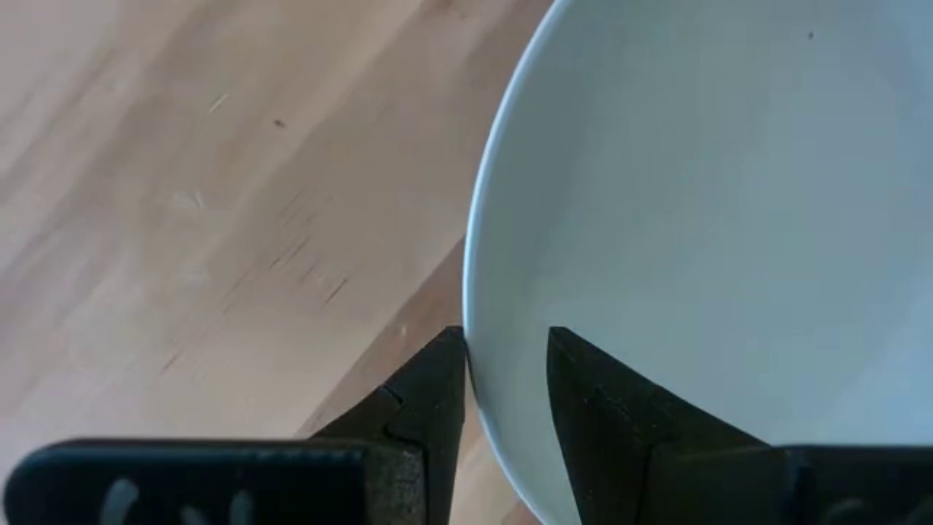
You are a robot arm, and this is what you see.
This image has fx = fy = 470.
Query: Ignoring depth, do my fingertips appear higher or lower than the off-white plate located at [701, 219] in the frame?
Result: In the frame, the fingertips appear lower than the off-white plate located at [701, 219].
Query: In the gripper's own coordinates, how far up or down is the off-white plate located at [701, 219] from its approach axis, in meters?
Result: The gripper should go 0.023 meters up.
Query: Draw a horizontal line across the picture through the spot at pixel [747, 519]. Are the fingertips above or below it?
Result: In the picture, the fingertips are above the spot at pixel [747, 519].
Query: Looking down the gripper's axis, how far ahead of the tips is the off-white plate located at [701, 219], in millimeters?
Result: About 30 millimeters along the axis.
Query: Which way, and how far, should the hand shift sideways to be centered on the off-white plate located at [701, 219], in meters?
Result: Estimate: 0.054 meters to the right.
